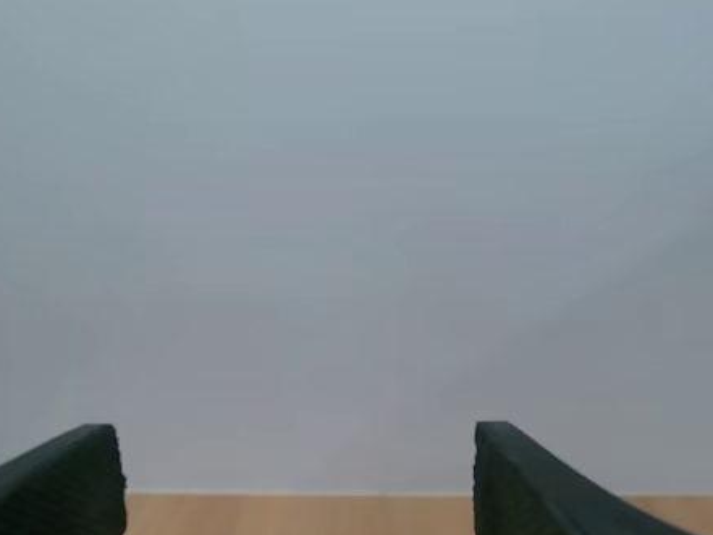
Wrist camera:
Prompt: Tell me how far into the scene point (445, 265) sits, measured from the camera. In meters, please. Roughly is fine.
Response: 0.44

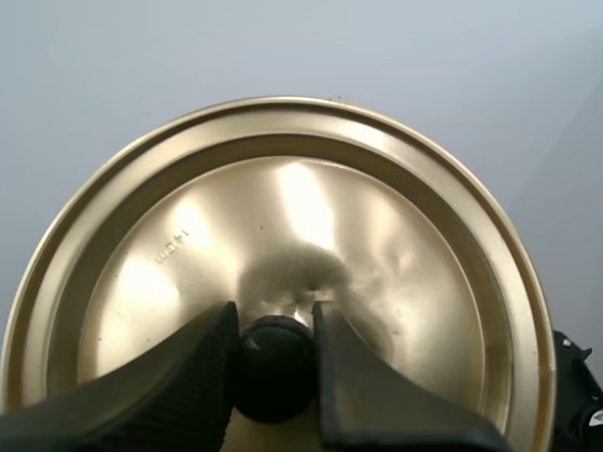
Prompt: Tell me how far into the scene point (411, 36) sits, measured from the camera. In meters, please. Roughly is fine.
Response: 0.48

